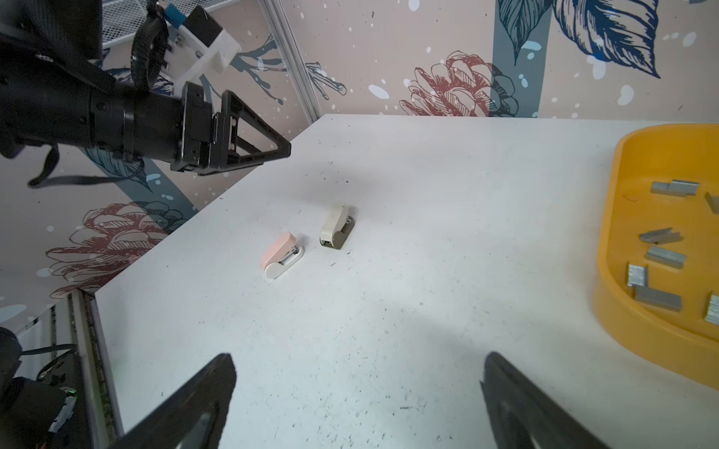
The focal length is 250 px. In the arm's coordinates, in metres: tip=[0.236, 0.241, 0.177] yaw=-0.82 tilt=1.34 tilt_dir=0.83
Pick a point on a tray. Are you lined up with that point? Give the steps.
Tray: at (641, 339)
Where the gripper would land if lowered straight down: below the image
Error right in the image ≈ 0.175 m
Error up in the image ≈ 0.046 m
Image right, in the arm's axes = (cos(yaw), sin(yaw)) = (cos(-0.82), sin(-0.82)) = (0.682, -0.731)
Image up, in the arm's axes = (-sin(yaw), cos(yaw)) = (0.731, 0.682)
Move = error right × image right + error up × image up = 0.175 × (0.682, -0.731) + 0.046 × (0.731, 0.682) = (0.153, -0.097) m
Goal = tip + move = (0.236, 0.241) + (0.153, -0.097) = (0.389, 0.144) m
Distance to move = √(0.153² + (-0.097)²) = 0.181 m
Lined up (within 0.02 m)? 0.181 ≥ 0.02, so no
